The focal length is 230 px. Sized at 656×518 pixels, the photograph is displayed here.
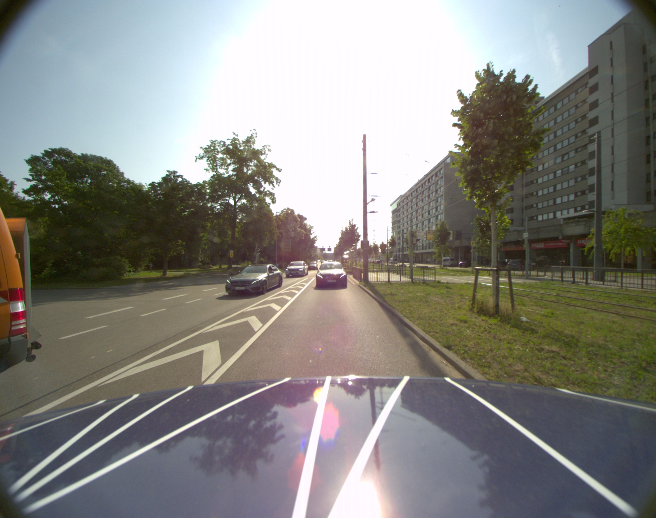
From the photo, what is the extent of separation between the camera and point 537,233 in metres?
37.2

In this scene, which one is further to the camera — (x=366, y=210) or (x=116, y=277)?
(x=116, y=277)

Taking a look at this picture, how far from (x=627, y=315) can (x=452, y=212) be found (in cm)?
7120

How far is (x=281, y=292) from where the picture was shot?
12.4 meters

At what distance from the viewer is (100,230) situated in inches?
781

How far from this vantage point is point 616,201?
116 feet

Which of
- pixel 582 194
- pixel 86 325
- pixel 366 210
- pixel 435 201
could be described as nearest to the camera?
pixel 86 325

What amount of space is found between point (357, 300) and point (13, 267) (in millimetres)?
8196

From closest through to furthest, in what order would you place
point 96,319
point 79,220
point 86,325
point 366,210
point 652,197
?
point 86,325 < point 96,319 < point 366,210 < point 79,220 < point 652,197

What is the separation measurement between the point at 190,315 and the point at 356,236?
26204 millimetres

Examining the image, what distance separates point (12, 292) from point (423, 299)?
9.58m

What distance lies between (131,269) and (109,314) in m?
20.8

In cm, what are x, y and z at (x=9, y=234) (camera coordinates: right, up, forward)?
(-418, 35, 301)

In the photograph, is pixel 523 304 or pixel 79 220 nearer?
pixel 523 304

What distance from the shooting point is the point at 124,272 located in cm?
2317

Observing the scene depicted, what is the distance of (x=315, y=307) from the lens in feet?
26.8

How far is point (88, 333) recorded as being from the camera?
5.94 metres

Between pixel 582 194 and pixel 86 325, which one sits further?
pixel 582 194

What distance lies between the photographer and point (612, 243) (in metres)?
22.6

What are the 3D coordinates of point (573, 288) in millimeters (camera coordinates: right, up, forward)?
(12638, -1418, 11931)

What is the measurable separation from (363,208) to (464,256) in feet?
219

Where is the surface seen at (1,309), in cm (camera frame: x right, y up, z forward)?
(-386, -57, 271)

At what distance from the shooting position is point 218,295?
11.9 m
